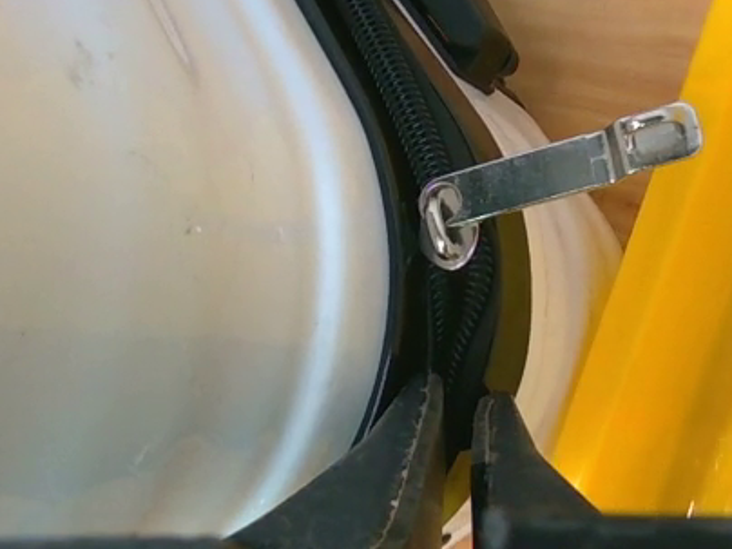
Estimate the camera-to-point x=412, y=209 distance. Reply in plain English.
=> 14.3 centimeters, roughly.
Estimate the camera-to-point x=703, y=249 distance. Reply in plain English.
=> 20.3 centimeters, roughly.
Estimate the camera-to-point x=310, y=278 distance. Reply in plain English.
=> 14.9 centimeters, roughly.
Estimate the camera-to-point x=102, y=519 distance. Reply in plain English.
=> 16.4 centimeters, roughly.
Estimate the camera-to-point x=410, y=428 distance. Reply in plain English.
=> 11.3 centimeters, roughly.
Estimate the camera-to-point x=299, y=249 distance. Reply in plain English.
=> 15.0 centimeters, roughly.
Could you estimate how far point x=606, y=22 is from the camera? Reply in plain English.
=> The camera is 25.6 centimeters from point x=606, y=22.
